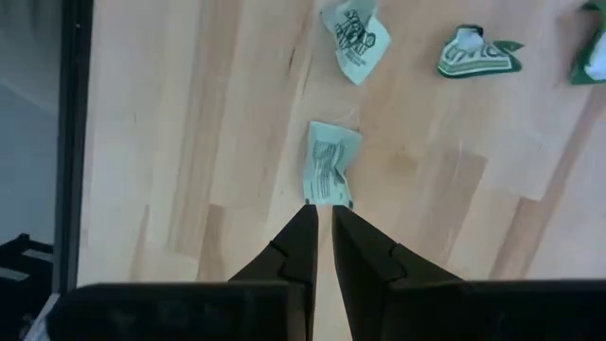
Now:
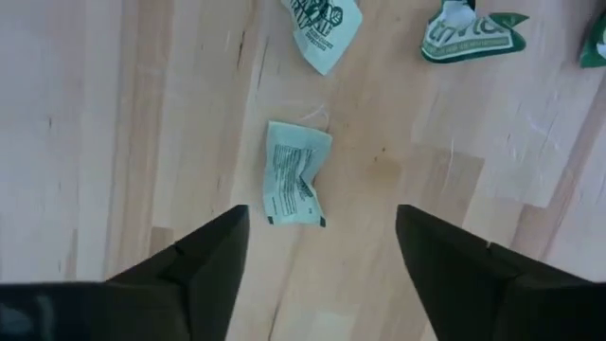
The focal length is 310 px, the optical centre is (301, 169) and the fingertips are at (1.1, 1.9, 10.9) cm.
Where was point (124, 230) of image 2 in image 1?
[187, 206]
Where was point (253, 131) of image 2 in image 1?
[297, 128]
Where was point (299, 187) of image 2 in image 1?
[333, 175]
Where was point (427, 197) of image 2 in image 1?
[438, 188]
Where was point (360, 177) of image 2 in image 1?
[383, 169]
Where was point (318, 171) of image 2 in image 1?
[349, 163]
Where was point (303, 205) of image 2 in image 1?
[335, 190]
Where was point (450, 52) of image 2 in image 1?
[461, 70]
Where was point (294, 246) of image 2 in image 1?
[325, 224]
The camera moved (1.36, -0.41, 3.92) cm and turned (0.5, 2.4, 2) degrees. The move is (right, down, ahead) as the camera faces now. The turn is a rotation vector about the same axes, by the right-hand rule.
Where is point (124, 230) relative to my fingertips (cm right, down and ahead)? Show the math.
In image 1: (187, 206)
Lens distortion: small
With the camera's turn undone = (187, 206) rotated by (-0.5, -2.4, -2) degrees = (173, 214)
Disparity in x = 173 - 124 = 49 px
Pixels from centre = 173 - 301 = -128 px
Depth = (focal length * move right - pixels from centre * move ahead) / disparity = (310 * 1.36 - (-128) * 3.92) / 49 = (421.6 - (-501.76)) / 49 = 923.36 / 49 = 18.8 cm
Right of the camera = (x - centre x) * depth / focal length = (124 - 301) * 18.8 / 310 = -10.7 cm
Down from the camera = (y - centre y) * depth / focal length = (230 - 169) * 18.8 / 310 = 3.7 cm
From the fingertips = (right, down, depth) - fingertips = (-10.7, 3.7, 18.8) - (1.1, 1.9, 10.9) = (-11.8, 1.8, 7.9) cm
Between the fingers? no
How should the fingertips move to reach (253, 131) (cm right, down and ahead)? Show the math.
In image 1: (297, 128)
Lens distortion: small
With the camera's turn undone = (297, 128) rotated by (-0.5, -2.4, -2) degrees = (283, 131)
Disparity in x = 283 - 253 = 30 px
Pixels from centre = 283 - 301 = -18 px
Depth = (focal length * move right - pixels from centre * move ahead) / disparity = (310 * 1.36 - (-18) * 3.92) / 30 = (421.6 - (-70.56)) / 30 = 492.16 / 30 = 16.4 cm
Right of the camera = (x - centre x) * depth / focal length = (253 - 301) * 16.4 / 310 = -2.5 cm
Down from the camera = (y - centre y) * depth / focal length = (131 - 169) * 16.4 / 310 = -2.0 cm
From the fingertips = (right, down, depth) - fingertips = (-2.5, -2.0, 16.4) - (1.1, 1.9, 10.9) = (-3.6, -3.9, 5.5) cm
Between the fingers? no
